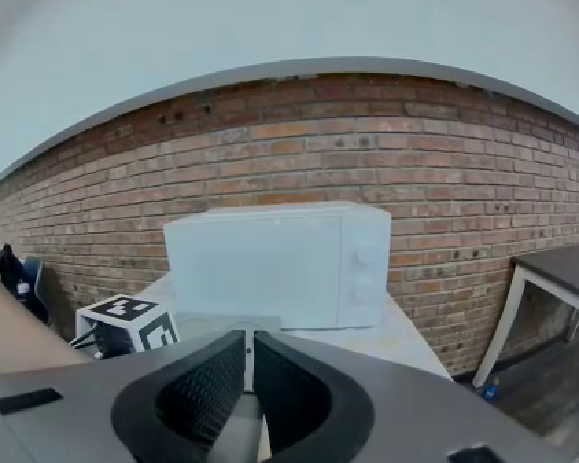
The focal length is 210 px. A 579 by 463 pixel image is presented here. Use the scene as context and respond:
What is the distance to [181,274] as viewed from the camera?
0.411 metres

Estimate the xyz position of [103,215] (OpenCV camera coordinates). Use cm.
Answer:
(-87.0, -7.4, 74.7)

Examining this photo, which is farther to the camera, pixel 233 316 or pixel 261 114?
pixel 261 114

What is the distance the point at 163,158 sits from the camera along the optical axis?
695mm

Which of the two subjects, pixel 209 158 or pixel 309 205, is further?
pixel 209 158

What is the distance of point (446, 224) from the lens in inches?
28.35

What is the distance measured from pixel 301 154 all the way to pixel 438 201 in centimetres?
53.5

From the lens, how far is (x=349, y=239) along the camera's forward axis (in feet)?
1.268

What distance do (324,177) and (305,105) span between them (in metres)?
0.261

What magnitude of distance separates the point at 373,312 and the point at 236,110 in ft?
2.422

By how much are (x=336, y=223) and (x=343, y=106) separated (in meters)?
0.501

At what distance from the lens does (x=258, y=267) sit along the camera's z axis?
15.79 inches

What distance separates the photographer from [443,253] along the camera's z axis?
0.740 m

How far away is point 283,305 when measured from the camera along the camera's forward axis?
0.420m

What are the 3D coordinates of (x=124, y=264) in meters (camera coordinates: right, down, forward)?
(-0.773, 0.164, 0.791)

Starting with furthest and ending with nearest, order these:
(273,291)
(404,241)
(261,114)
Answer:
(404,241) → (261,114) → (273,291)

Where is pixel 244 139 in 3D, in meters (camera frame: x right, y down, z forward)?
(-0.151, -0.324, 0.679)

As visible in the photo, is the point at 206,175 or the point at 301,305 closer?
the point at 301,305

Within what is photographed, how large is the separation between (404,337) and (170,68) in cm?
97.5

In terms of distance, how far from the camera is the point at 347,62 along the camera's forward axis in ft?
1.708

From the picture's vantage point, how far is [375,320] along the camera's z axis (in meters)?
0.426

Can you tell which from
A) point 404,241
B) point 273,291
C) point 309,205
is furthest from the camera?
point 404,241

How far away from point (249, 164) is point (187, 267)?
43.6 cm
